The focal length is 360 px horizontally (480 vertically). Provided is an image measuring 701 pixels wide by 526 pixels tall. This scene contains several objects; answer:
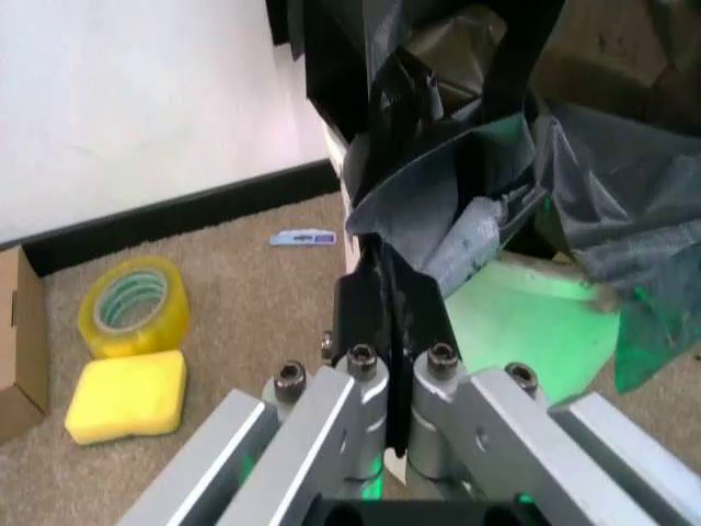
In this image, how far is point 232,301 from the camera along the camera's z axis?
1.726 feet

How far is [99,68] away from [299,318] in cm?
35.7

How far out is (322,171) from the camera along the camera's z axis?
2.147 feet

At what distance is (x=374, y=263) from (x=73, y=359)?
0.505 meters

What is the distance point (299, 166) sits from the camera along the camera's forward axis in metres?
0.638

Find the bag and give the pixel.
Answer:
(439, 164)

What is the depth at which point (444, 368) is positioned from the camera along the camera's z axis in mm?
88

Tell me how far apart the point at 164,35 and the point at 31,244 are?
32.4 cm

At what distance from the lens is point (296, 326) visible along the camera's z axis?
50.2cm

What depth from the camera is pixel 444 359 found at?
8.9cm

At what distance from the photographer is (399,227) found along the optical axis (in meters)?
0.140

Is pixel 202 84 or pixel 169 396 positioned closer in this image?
pixel 169 396

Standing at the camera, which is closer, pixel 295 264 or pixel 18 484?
pixel 18 484

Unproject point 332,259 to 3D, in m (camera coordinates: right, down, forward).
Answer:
(-0.027, -0.007, 0.578)

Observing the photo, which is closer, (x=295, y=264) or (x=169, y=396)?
(x=169, y=396)

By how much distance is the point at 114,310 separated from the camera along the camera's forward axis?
480mm

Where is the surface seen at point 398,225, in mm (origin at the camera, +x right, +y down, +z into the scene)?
(19, -12, 140)

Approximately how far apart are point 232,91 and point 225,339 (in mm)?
273
